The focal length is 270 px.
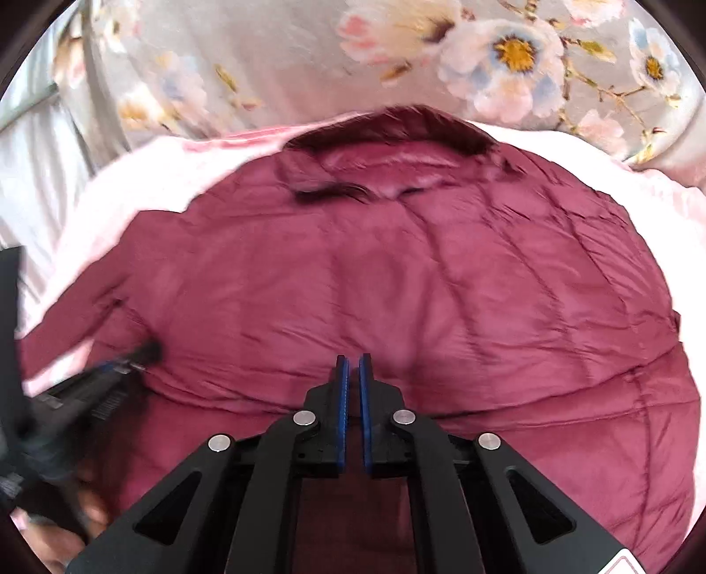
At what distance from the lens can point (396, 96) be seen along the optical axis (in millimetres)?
345

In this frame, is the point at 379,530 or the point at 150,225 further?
the point at 150,225

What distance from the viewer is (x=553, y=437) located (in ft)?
0.267

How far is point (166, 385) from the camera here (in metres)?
0.125

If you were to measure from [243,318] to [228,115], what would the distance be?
473 millimetres

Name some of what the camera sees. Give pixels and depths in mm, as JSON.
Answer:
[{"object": "jacket", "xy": [397, 274], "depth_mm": 160}]

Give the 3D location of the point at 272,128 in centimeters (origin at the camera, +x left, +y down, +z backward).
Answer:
(15.4, -31.4, -42.4)

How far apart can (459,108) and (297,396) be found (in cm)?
46.5

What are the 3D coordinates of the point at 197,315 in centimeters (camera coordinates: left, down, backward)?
(10.5, 1.2, -16.1)

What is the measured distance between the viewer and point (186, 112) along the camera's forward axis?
1.263 feet

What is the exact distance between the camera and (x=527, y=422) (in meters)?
0.091

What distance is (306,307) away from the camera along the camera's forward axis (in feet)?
0.495

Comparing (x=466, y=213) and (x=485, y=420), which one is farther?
(x=466, y=213)

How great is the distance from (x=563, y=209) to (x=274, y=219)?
246 millimetres

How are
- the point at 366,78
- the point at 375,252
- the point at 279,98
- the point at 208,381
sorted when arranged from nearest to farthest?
1. the point at 208,381
2. the point at 375,252
3. the point at 366,78
4. the point at 279,98

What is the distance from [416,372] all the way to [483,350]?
0.035m

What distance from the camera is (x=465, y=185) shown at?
0.202 m

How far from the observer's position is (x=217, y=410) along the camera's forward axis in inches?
4.53
